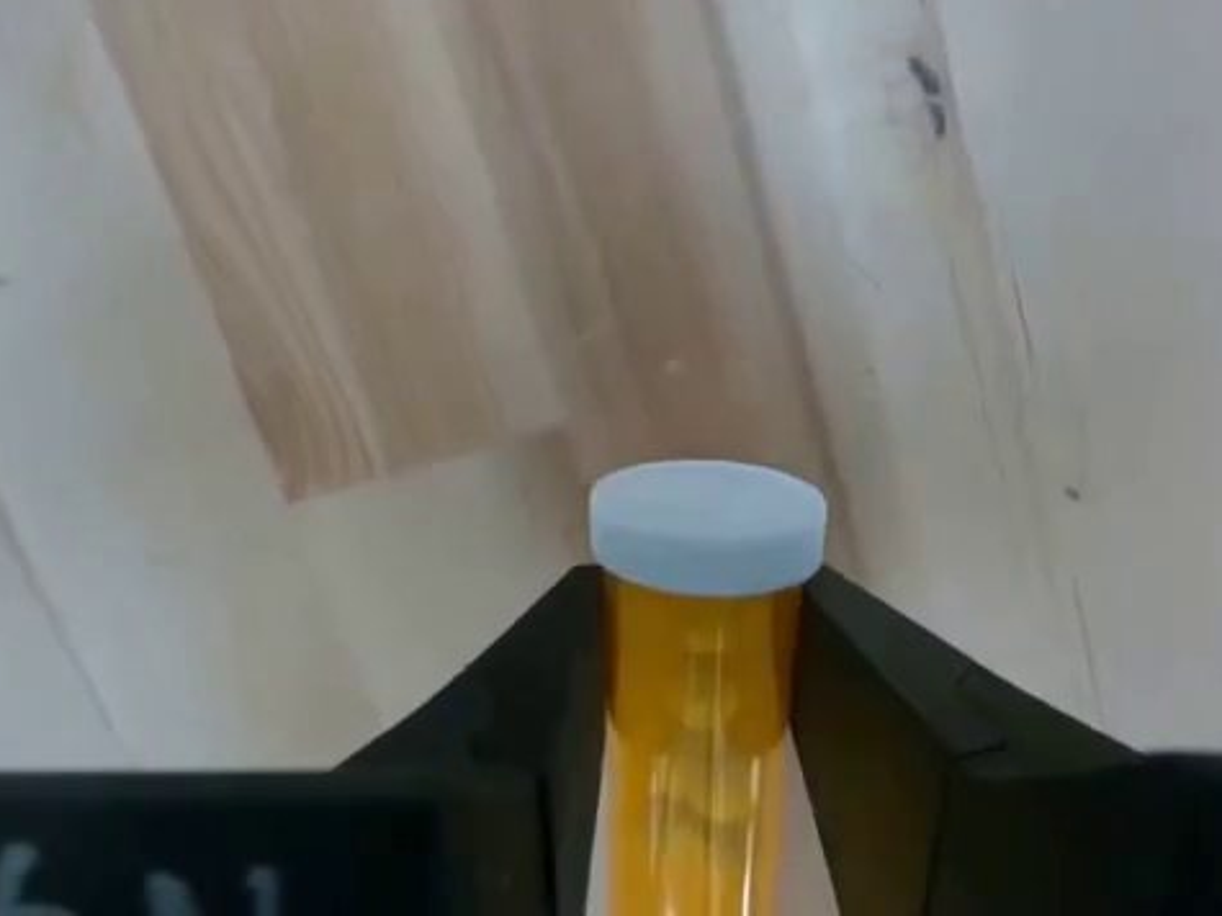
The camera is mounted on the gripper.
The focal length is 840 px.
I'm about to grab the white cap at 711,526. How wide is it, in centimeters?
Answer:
2.6 centimeters.
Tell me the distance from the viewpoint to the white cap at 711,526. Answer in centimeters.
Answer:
9.3 centimeters.
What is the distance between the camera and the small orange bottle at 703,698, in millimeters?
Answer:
93 millimeters.
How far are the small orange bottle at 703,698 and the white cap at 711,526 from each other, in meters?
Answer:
0.019 meters.
